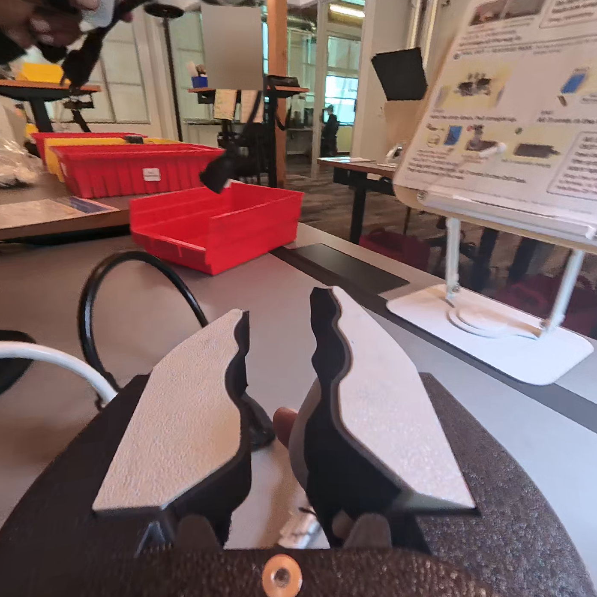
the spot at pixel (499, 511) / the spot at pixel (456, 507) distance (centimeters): 0.7
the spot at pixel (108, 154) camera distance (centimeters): 85.5
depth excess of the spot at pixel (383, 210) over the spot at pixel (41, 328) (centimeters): 394.7
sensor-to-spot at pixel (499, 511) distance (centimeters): 6.0
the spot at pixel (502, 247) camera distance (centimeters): 325.9
